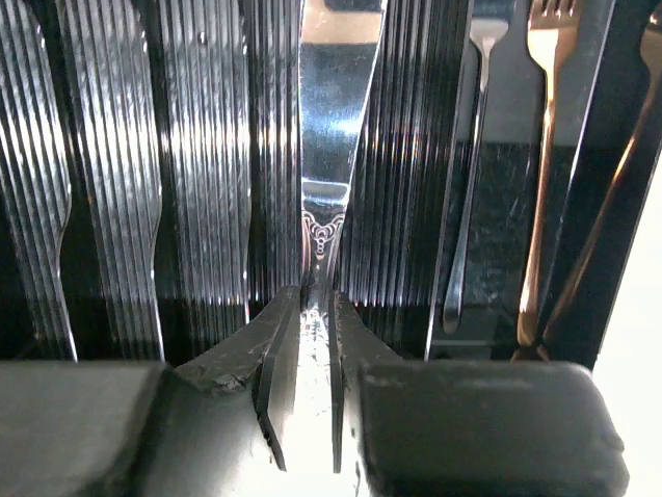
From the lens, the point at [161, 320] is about 22 cm away.
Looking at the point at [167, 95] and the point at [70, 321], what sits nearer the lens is the point at [167, 95].
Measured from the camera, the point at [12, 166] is 20 cm away.
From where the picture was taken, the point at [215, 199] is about 21 cm away.
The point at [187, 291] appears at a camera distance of 22 cm.
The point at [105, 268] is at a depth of 21 cm.
